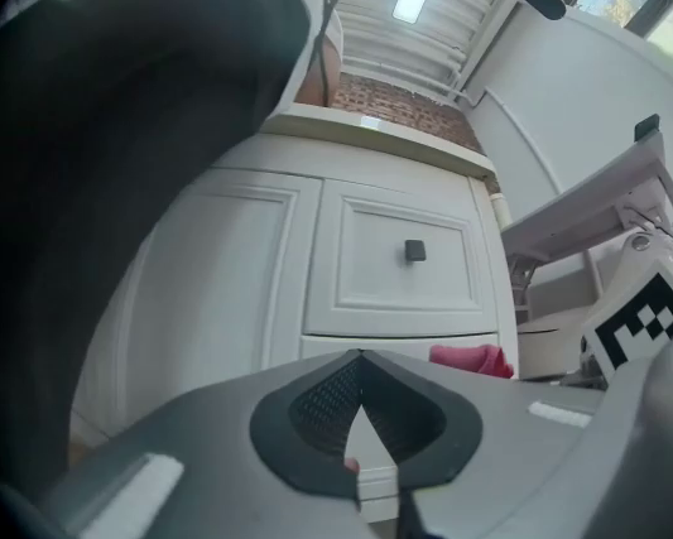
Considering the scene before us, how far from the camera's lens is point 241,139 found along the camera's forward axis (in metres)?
0.228

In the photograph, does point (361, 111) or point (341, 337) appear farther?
point (361, 111)

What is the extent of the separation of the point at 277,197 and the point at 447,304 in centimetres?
28.6

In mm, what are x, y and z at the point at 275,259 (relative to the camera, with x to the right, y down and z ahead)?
(-75, -12, 234)

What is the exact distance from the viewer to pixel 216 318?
0.678 feet

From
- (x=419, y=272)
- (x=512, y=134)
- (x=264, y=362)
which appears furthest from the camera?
(x=512, y=134)

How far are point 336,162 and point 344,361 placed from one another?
0.299m

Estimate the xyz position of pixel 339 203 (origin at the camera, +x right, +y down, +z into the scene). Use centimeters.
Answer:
(0.3, -9.5, 26.6)

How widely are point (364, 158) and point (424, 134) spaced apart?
139mm

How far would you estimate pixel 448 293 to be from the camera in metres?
0.245

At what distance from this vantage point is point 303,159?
284mm

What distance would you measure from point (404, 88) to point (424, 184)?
1985mm

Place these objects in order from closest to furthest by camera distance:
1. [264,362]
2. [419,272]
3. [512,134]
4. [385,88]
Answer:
[264,362], [419,272], [512,134], [385,88]

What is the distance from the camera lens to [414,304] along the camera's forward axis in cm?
23.4

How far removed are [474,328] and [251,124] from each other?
424 millimetres

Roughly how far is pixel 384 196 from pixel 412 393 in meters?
0.273

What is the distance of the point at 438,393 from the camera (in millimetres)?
59

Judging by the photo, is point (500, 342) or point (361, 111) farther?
point (361, 111)

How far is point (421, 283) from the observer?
24.5cm

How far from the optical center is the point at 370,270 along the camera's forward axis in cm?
24.3

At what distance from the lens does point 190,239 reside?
22.8 cm

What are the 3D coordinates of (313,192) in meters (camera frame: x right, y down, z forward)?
(-0.035, -0.112, 0.267)
